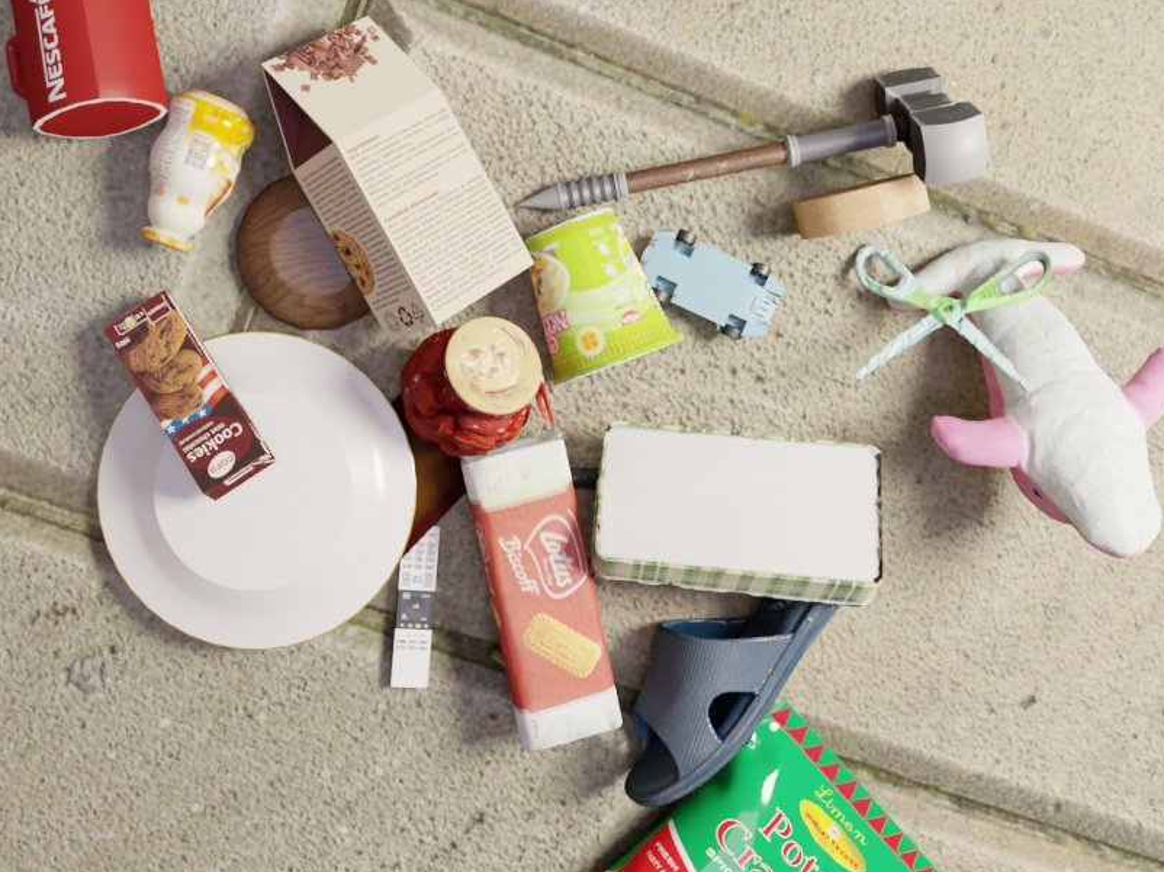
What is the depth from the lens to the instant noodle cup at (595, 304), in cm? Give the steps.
Opposite edges: (567, 219), (621, 363)
Real size across the line of sight ≈ 11.1 cm
Apparent size = √((621 − 567)² + (363 − 219)²) = 154 px
Focal length ≈ 1330 px
Distance from the camera = focal length × real size / apparent size = 1330 × 11.1 / 154 = 95.9 cm
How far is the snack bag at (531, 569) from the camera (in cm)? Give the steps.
Opposite edges: (513, 441), (576, 741)
Real size across the line of sight ≈ 22.5 cm
Apparent size = √((576 − 513)² + (741 − 441)²) = 307 px
Distance from the camera = focal length × real size / apparent size = 1330 × 22.5 / 307 = 97.5 cm
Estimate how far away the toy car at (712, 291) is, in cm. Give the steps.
Opposite edges: (642, 251), (774, 312)
Real size across the line of sight ≈ 10.9 cm
Apparent size = √((774 − 642)² + (312 − 251)²) = 145 px
Distance from the camera = focal length × real size / apparent size = 1330 × 10.9 / 145 = 100.0 cm
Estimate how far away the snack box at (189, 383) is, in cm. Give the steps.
Opposite edges: (130, 309), (242, 483)
Real size across the line of sight ≈ 14.4 cm
Apparent size = √((242 − 130)² + (483 − 309)²) = 207 px
Distance from the camera = focal length × real size / apparent size = 1330 × 14.4 / 207 = 92.5 cm
